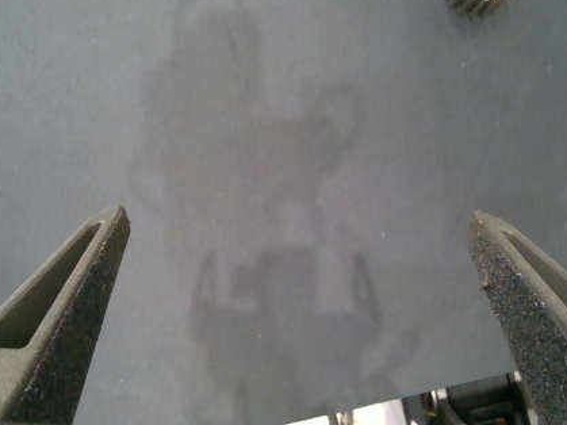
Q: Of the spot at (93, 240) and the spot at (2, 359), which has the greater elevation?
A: spot at (2, 359)
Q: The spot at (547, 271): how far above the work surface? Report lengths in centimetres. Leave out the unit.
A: 21.5
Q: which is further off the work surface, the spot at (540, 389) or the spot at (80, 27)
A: spot at (540, 389)
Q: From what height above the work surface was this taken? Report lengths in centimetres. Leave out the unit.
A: 31.6
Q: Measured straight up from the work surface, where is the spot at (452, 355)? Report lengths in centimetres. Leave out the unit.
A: 0.0
